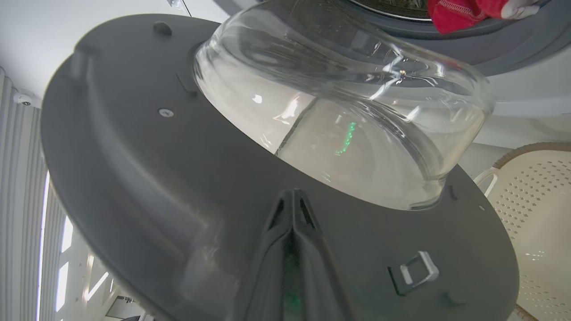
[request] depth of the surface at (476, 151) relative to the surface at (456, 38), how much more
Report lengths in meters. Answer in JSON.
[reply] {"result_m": 0.322}
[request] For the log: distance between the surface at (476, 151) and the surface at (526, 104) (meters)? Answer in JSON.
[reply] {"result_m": 0.388}
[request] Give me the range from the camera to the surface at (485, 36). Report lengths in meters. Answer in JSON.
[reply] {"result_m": 0.266}
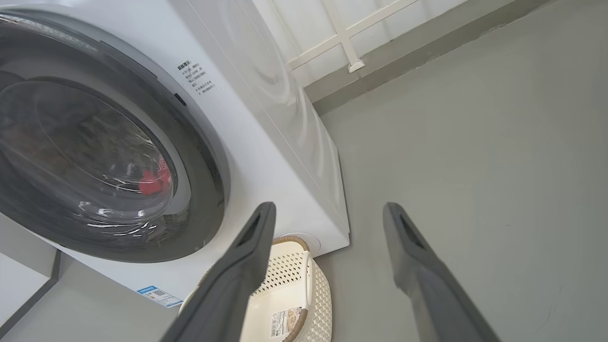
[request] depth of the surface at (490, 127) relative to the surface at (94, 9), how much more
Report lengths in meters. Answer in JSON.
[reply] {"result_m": 0.349}
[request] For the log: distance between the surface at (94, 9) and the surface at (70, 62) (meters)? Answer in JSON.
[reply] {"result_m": 0.073}
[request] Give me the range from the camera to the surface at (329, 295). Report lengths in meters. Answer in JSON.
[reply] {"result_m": 0.562}
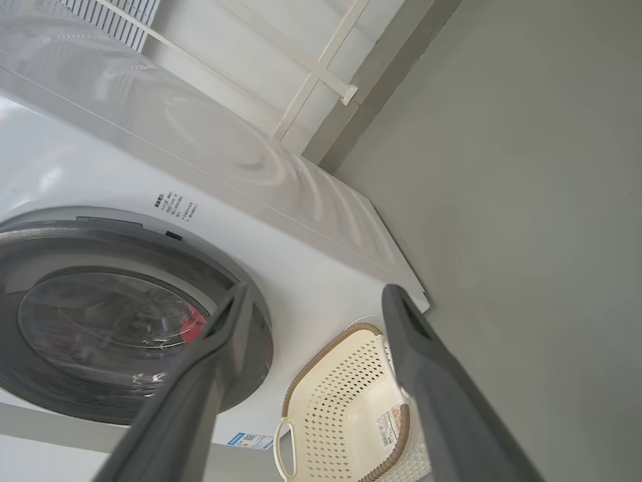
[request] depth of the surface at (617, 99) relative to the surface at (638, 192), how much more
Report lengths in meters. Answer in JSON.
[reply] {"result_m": 0.079}
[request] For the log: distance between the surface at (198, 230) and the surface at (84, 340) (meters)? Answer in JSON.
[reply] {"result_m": 0.373}
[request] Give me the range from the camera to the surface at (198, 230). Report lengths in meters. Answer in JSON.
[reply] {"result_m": 0.441}
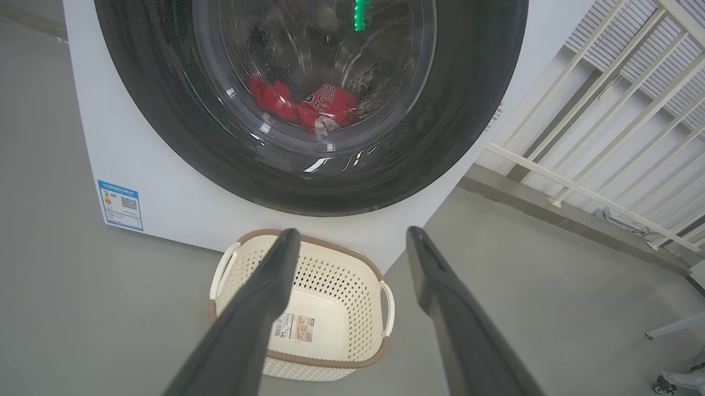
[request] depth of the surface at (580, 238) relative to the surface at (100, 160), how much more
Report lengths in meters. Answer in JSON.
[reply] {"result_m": 1.221}
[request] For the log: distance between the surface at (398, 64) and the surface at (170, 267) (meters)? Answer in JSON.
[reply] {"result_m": 0.574}
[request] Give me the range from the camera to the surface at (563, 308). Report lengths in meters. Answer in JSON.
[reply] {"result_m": 1.006}
